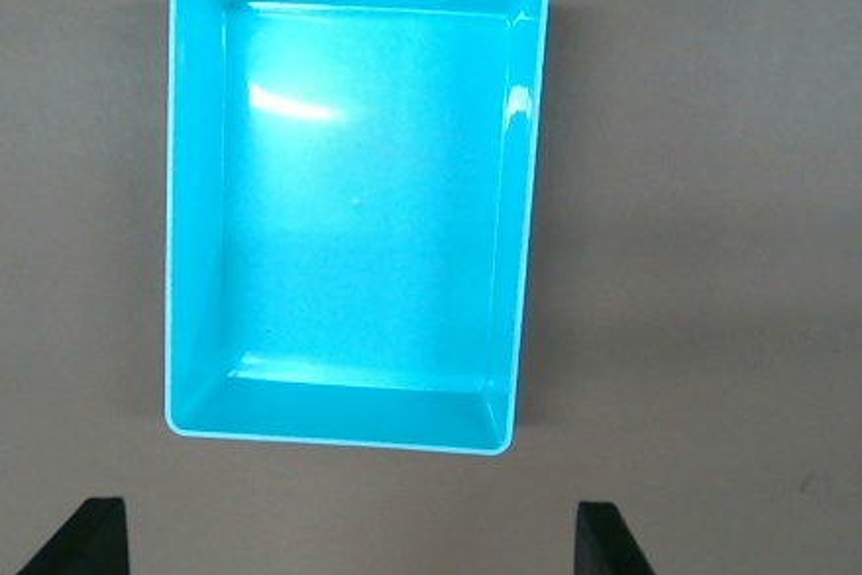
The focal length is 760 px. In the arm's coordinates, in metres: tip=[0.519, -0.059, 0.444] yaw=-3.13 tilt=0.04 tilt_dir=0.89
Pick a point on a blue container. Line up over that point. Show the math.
Blue container: pixel (364, 228)
Spot straight below the gripper: (400, 268)
Error right in the image ≈ -0.029 m
Error up in the image ≈ 0.033 m
Image right, in the arm's axes = (cos(yaw), sin(yaw)) = (cos(-3.13), sin(-3.13)) = (-1.000, -0.012)
Image up, in the arm's axes = (-sin(yaw), cos(yaw)) = (0.012, -1.000)
Move = error right × image right + error up × image up = -0.029 × (-1.000, -0.012) + 0.033 × (0.012, -1.000) = (0.029, -0.033) m
Target = tip + move = (0.519, -0.059) + (0.029, -0.033) = (0.548, -0.092) m
Distance to move = √(0.029² + (-0.033)²) = 0.044 m
Lined up already (within 0.02 m)? 0.044 ≥ 0.02, so no
